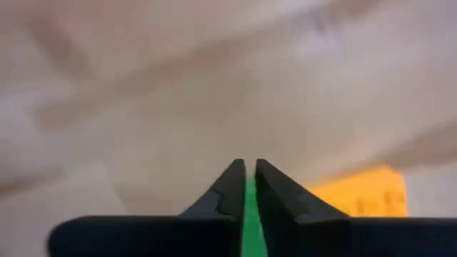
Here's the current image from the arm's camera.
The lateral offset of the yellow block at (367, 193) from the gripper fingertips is 75 millimetres to the right.
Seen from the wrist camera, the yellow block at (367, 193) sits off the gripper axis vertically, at 30 millimetres down.
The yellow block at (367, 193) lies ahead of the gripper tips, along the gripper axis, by 24 millimetres.
